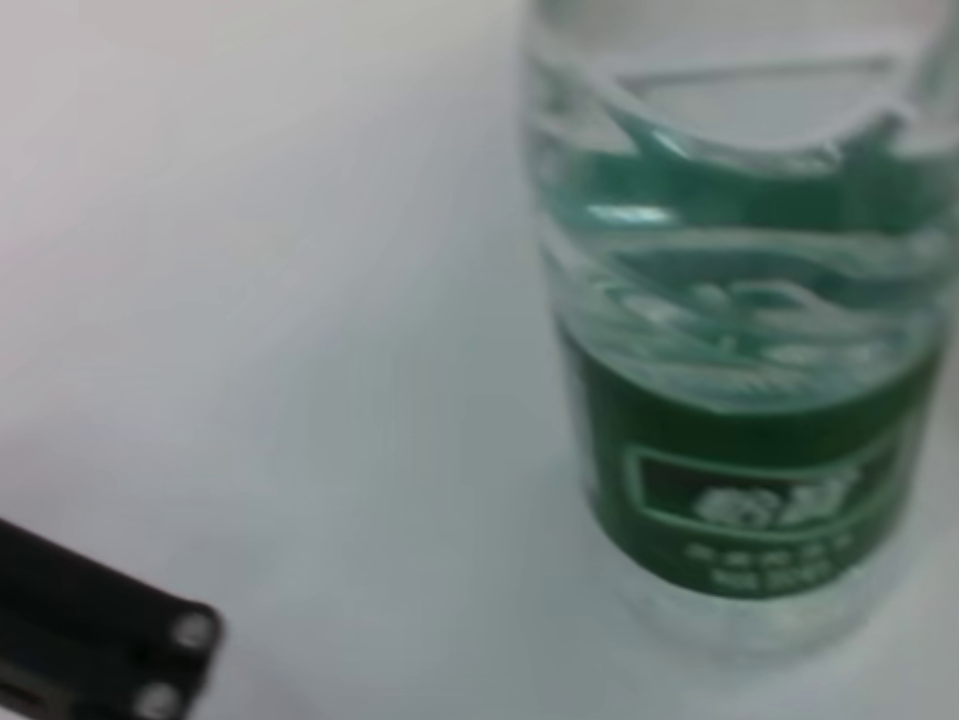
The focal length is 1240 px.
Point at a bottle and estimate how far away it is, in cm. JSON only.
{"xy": [791, 221], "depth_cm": 13.9}
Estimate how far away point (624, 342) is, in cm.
15.9
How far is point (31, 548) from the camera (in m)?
0.152
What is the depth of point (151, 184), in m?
0.308
